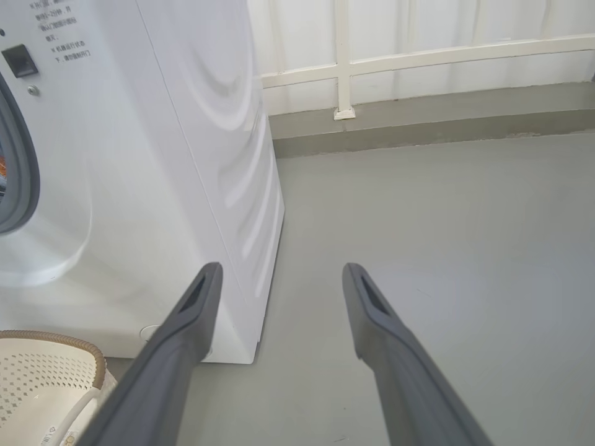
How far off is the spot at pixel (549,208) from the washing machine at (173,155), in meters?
0.731 meters
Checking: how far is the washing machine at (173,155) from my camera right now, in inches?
9.9 inches
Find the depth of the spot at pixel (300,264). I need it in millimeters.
620 millimeters
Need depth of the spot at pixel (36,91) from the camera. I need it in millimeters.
220 millimeters
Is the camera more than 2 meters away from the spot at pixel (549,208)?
Nope
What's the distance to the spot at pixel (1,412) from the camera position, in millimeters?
419 millimeters
